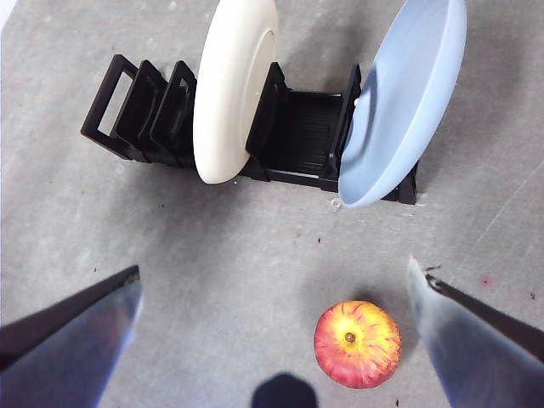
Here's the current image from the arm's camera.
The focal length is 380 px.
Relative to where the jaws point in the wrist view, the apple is 14 cm down.
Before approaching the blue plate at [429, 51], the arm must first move 10 cm right and 7 cm up.
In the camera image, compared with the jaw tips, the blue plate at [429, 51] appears higher.
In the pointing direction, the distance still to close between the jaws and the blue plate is 16 cm.
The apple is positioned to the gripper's right.
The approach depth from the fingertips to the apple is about 13 cm.
